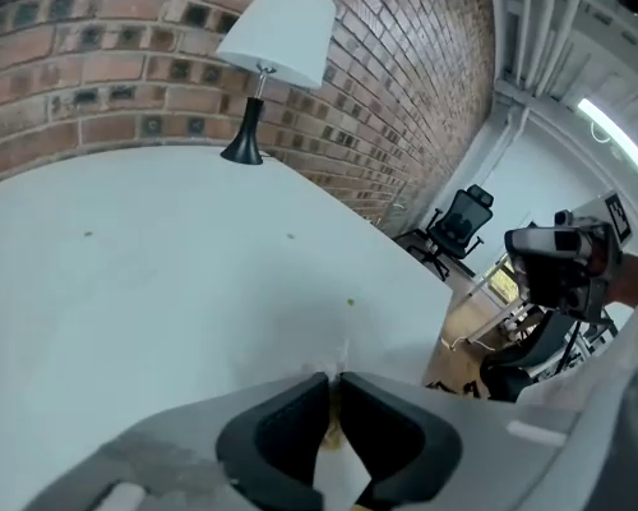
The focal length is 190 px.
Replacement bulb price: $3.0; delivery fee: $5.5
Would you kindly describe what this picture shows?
A dark gripper is over a white table with a lamp on it, beside a brick wall, with office chairs and a hand-held device off to the right.

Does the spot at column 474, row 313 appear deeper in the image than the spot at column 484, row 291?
No

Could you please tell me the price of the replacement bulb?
$3.0

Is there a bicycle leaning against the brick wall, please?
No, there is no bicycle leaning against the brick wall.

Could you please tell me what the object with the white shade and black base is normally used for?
It is normally used to light up a room or a desk.

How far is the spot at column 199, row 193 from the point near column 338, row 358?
Around 26.3 centimetres

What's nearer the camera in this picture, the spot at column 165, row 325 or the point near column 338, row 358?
The spot at column 165, row 325

